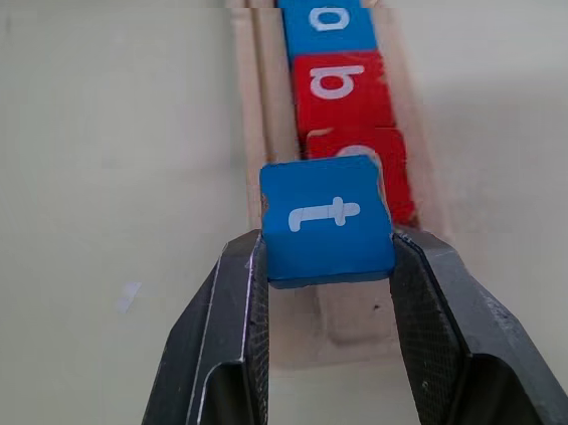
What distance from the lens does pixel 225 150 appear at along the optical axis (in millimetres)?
134

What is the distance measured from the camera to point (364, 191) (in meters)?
0.099

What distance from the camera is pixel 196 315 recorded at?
66 millimetres

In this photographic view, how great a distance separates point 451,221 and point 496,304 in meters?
0.061

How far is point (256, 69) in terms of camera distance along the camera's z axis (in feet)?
0.464

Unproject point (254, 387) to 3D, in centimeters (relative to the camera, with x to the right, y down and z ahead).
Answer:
(-0.5, 2.8, 6.2)

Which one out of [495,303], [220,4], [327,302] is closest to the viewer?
[495,303]

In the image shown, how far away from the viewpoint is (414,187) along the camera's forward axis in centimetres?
12.5

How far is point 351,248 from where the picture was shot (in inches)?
3.66

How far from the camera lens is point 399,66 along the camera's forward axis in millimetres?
140

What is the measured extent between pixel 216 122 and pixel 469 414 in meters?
0.113

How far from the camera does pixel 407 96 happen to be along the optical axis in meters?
0.136

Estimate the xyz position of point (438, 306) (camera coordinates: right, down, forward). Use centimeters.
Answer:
(2.6, 1.6, 6.5)

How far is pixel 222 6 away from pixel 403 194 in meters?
0.103

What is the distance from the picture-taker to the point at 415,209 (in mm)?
123

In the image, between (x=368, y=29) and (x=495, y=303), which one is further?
(x=368, y=29)

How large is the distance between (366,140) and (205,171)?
0.054m

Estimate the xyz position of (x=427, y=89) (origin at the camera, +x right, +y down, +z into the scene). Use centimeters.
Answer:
(5.0, -4.3, 13.6)

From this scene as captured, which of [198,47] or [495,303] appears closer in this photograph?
[495,303]

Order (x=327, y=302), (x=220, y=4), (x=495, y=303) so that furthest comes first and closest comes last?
1. (x=220, y=4)
2. (x=327, y=302)
3. (x=495, y=303)

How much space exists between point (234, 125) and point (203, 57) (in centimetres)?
3.2

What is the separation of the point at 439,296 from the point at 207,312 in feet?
0.129
